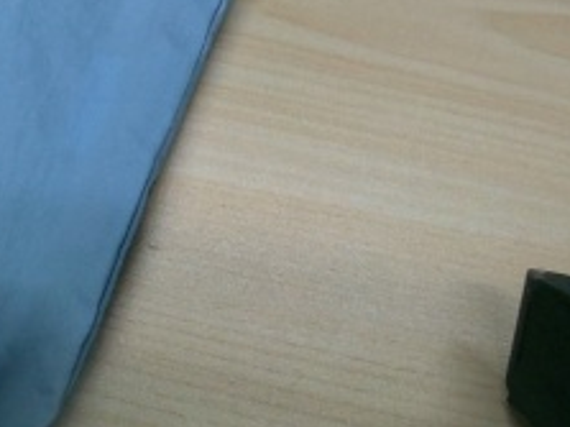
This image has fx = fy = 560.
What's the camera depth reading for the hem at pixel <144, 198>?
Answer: 114 mm
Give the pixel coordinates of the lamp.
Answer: I don't see any lamp in this image.
